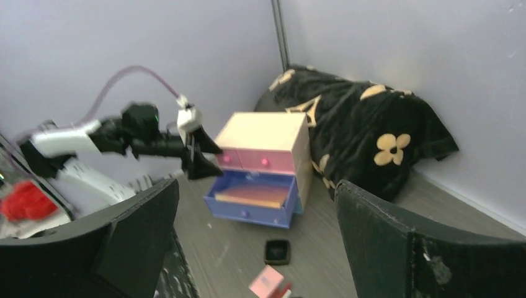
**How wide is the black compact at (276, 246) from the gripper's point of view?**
6.6 cm

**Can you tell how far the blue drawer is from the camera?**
66.3 cm

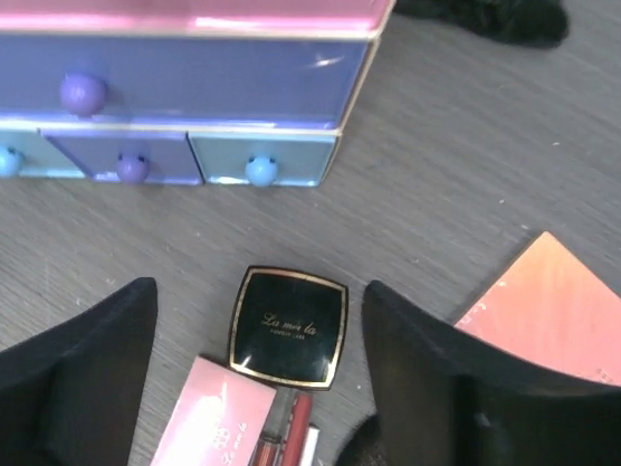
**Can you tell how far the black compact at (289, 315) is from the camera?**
28.2 cm

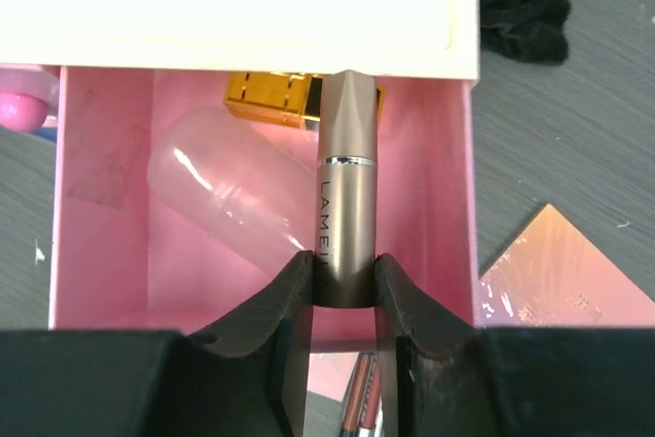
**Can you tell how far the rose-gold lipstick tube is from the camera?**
13.7 cm

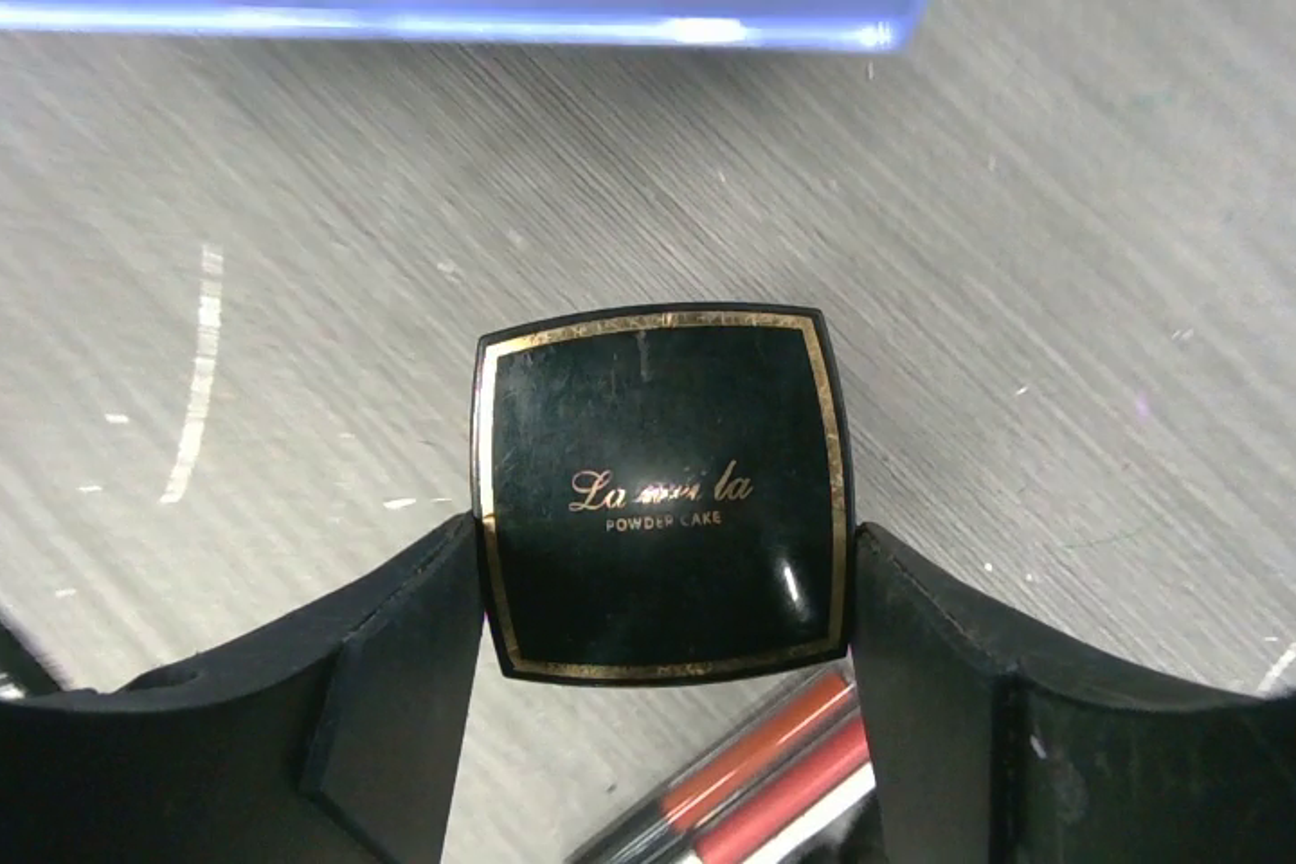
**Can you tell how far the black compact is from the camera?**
13.4 cm

